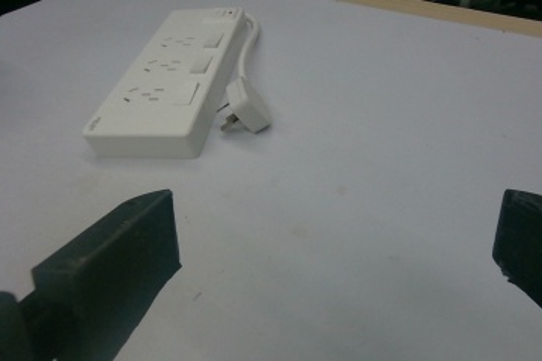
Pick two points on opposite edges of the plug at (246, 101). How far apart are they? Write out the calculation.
True size ≈ 4.1 cm
Edges: (246, 78), (246, 127)
Size in pixels = 127 - 78 = 49 px
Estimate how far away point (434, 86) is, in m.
0.291
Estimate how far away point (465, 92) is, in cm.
28.4
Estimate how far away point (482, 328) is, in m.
0.164
